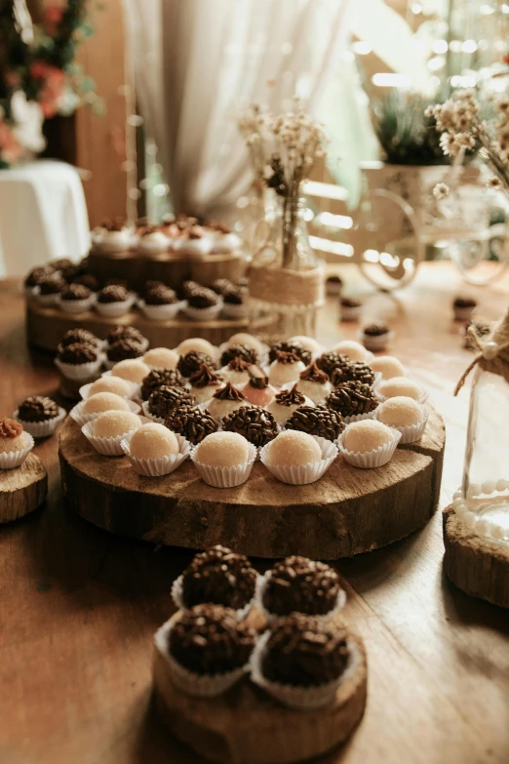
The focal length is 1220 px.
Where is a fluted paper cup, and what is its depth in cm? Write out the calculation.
Position in the image: (294, 691)
Edge pixels: (251, 674), (339, 685)
Size in pixels = √((339 − 251)² + (685 − 674)²) = 89 px
True size ≈ 3.9 cm
Depth = focal length × true size / size in pixels = 1220 × 3.9 / 89 = 53.5 cm
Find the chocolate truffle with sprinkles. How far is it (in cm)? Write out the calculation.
Position in the image: (304, 652)
Edge pixels: (263, 655), (347, 648)
Size in pixels = √((347 − 263)² + (655 − 648)²) = 84 px
True size ≈ 3.7 cm
Depth = focal length × true size / size in pixels = 1220 × 3.7 / 84 = 53.7 cm
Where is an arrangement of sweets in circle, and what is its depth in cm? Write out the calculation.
Position in the image: (241, 405)
Edge pixels: (80, 393), (425, 417)
Size in pixels = √((425 − 80)² + (417 − 393)²) = 346 px
True size ≈ 21.3 cm
Depth = focal length × true size / size in pixels = 1220 × 21.3 / 346 = 75.1 cm
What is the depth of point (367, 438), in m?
0.690
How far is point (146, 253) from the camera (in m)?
1.123
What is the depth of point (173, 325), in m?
1.023
